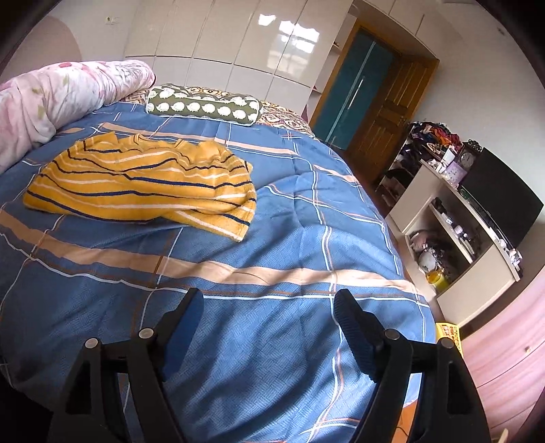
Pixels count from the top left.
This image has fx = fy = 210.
If I'm looking through this camera, how far away is point (407, 180)? Answer: Approximately 1.77 metres
When you look at this photo, can you tell me which of the two, point (325, 182) or point (354, 128), is positioned farther away from the camera that took it? Answer: Point (354, 128)
How far back from the lens is point (349, 329)? Answer: Approximately 0.09 metres
Find the distance between point (202, 242) and the camera. Answer: Approximately 0.26 metres
Given 0.74 metres, is point (438, 162) nearer the camera than that? True or false? Answer: False
